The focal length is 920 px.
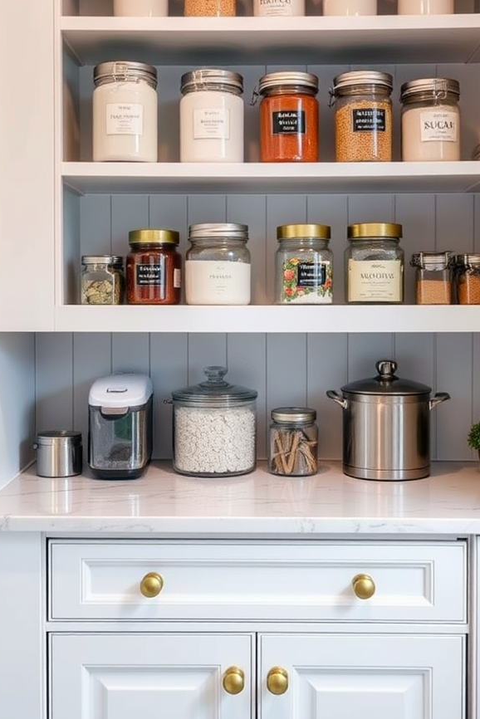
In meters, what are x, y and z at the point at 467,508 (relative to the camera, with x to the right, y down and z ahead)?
(0.42, 0.27, 1.71)

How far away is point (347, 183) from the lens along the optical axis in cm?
195

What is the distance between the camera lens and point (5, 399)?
1.92 metres

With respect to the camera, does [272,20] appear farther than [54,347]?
No

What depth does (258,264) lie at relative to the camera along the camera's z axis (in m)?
2.15

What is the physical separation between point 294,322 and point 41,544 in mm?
642

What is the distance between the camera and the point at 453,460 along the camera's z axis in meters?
2.19

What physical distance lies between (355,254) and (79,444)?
0.72m

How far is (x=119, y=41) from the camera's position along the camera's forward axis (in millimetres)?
1890

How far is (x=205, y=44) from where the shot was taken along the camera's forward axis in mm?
1915

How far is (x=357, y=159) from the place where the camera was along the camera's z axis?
1.86 metres

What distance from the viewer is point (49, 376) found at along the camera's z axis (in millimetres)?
2205

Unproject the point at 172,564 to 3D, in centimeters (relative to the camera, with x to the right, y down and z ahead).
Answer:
(-12, 37, 169)

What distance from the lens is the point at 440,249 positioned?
2151 millimetres

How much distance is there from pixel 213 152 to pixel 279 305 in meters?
0.33

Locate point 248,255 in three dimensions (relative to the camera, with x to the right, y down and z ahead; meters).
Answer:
(0.02, -0.22, 1.93)

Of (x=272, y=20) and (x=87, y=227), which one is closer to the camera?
(x=272, y=20)

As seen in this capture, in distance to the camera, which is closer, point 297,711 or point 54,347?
point 297,711

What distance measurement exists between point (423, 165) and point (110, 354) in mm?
854

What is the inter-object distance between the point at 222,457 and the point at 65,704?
574 millimetres

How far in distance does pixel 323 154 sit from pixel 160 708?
1.24 m
